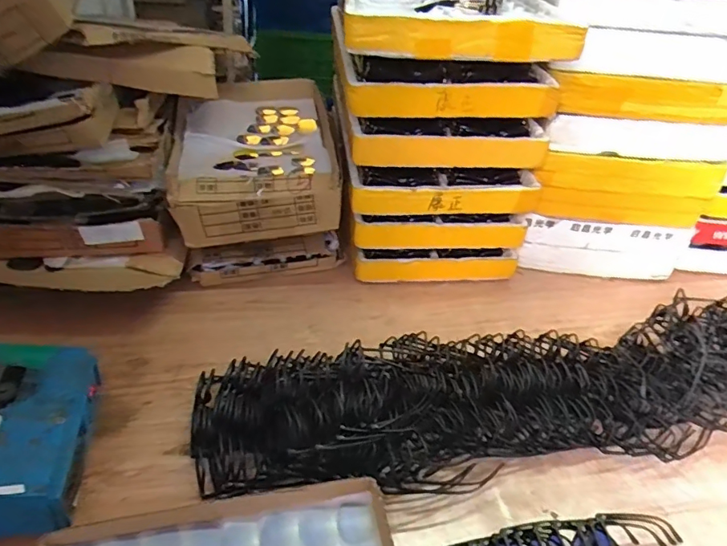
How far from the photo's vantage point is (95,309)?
864 millimetres

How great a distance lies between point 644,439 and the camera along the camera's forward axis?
30.04 inches

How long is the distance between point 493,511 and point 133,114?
0.931 m

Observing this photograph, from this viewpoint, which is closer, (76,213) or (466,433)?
(466,433)

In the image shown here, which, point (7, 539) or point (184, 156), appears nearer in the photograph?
point (7, 539)

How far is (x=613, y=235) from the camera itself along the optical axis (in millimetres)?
1089

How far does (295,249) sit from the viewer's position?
1044mm

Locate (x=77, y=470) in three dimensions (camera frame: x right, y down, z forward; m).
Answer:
(-0.379, 0.261, 0.663)

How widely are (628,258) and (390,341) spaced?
2.051 feet

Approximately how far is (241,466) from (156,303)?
1.230ft

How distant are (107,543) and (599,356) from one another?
77.6 cm

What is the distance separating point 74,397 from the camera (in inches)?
25.69

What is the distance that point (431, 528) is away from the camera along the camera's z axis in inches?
26.00

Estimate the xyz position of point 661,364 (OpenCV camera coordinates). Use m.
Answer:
(0.484, 0.148, 0.812)

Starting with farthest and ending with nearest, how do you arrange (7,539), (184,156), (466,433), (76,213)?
(184,156) → (76,213) → (466,433) → (7,539)

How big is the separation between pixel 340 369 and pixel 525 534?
317 mm

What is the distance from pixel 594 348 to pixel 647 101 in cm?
46.7

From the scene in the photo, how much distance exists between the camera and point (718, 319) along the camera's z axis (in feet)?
2.994

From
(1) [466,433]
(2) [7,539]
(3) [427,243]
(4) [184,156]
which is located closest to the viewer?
(2) [7,539]

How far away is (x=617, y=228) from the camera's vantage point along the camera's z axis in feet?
3.541

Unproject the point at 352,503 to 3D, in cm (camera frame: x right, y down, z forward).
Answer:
(-1.4, 29.6, 64.2)

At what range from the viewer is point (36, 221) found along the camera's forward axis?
0.840 metres

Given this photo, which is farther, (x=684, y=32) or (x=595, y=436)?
(x=684, y=32)
